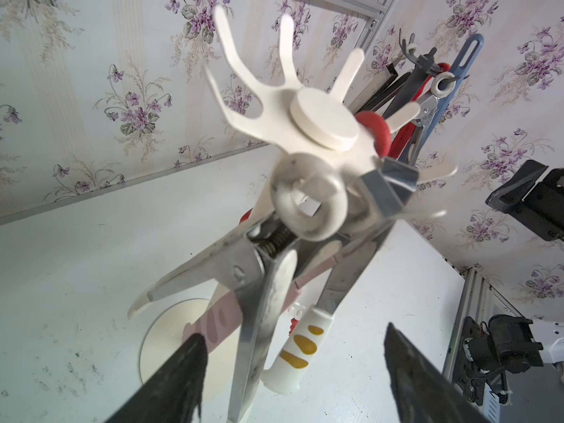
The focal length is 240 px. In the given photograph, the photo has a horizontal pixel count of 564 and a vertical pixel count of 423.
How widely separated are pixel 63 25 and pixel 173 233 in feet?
1.019

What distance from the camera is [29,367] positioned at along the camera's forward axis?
313mm

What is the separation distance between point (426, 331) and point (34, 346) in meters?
0.714

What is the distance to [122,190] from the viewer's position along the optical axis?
489mm

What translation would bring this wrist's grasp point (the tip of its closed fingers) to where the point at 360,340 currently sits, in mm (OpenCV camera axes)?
(157, 201, 388)

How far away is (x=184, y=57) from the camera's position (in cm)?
43.8

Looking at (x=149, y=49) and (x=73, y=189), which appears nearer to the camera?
(x=149, y=49)

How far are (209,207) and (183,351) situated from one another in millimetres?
473

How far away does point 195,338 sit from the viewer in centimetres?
9.1

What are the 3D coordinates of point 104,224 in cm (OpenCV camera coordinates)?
(-31.0, 2.2, 43.8)

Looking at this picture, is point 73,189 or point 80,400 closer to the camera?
point 80,400

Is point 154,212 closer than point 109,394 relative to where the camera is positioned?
No

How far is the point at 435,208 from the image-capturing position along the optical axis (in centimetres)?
80.0

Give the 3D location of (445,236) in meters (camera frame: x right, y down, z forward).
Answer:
(0.584, 0.085, 0.810)

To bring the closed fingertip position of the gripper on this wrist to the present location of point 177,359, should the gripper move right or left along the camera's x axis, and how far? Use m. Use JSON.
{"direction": "left", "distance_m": 0.040}

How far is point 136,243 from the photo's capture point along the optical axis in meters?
0.439

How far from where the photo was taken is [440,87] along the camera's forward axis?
0.828ft

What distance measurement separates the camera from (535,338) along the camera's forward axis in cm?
42.8

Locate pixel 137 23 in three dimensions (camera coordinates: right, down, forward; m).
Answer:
(-0.211, -0.258, 0.360)

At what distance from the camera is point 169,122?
50.6cm

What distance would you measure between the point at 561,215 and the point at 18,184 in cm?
74.8

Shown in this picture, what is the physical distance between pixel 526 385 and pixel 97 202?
1.052m

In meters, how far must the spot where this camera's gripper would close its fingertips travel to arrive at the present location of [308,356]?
0.052

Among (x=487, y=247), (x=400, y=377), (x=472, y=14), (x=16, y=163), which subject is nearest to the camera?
(x=400, y=377)

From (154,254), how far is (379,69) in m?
0.821

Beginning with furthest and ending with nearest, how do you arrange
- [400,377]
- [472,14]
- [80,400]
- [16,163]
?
[472,14] → [16,163] → [80,400] → [400,377]

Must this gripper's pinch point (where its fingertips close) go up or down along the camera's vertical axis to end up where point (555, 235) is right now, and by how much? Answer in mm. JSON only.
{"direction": "up", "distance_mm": 22}
